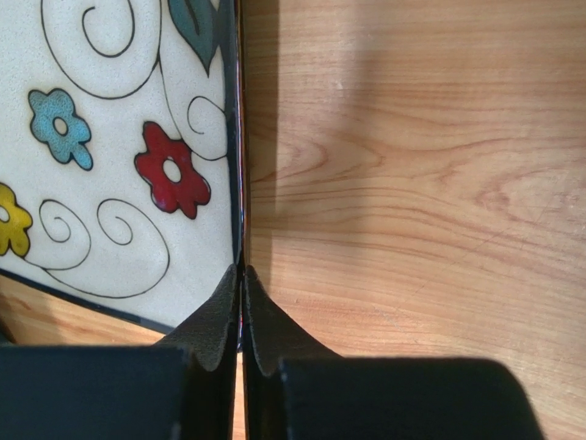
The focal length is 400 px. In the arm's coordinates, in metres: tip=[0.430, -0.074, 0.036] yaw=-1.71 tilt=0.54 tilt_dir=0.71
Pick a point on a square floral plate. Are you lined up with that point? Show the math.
Square floral plate: pixel (55, 104)
Where the gripper would land: (265, 243)
Error right in the picture ≈ -0.089 m
Error up in the picture ≈ 0.052 m
Picture right, in the arm's axes = (cos(yaw), sin(yaw)) = (cos(-1.71), sin(-1.71)) = (-0.139, -0.990)
Picture up, in the arm's axes = (-sin(yaw), cos(yaw)) = (0.990, -0.139)
Move = error right × picture right + error up × picture up = -0.089 × (-0.139, -0.990) + 0.052 × (0.990, -0.139) = (0.064, 0.081) m
New position = tip + move = (0.430, -0.074) + (0.064, 0.081) = (0.494, 0.007) m
Length of the move = √(0.064² + 0.081²) = 0.103 m
Lined up (within 0.02 m)? 0.103 ≥ 0.02, so no
